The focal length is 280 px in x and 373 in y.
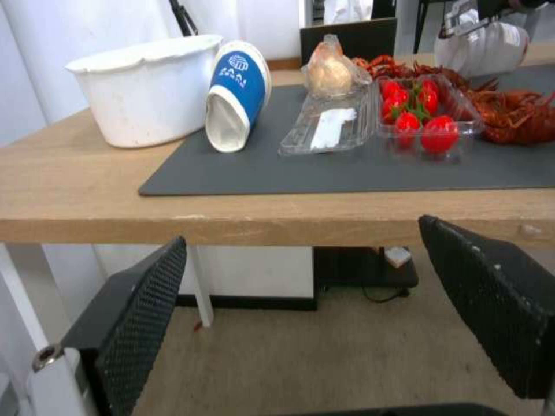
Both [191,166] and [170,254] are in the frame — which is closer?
[170,254]

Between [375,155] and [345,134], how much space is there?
5.3 cm

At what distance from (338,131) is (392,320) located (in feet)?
2.908

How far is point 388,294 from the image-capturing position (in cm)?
116.2

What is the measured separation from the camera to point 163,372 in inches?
39.45

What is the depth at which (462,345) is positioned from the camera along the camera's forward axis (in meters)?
0.977

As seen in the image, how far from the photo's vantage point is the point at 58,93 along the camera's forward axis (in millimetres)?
988

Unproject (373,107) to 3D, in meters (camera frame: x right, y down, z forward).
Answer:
(0.118, -0.095, 0.346)

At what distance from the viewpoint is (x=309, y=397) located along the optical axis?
90.1 cm

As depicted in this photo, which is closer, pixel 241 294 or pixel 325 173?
pixel 325 173

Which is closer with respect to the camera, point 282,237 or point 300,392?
point 282,237

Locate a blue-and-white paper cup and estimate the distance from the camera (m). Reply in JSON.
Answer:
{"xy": [238, 95], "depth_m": 0.351}

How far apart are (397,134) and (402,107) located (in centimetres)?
8.3

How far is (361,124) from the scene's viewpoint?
0.353 metres

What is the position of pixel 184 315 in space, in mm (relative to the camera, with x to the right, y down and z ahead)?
(-387, 331, 1184)

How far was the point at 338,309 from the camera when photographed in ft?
3.708

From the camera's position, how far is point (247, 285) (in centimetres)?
115.0

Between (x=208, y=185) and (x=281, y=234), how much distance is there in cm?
10.4
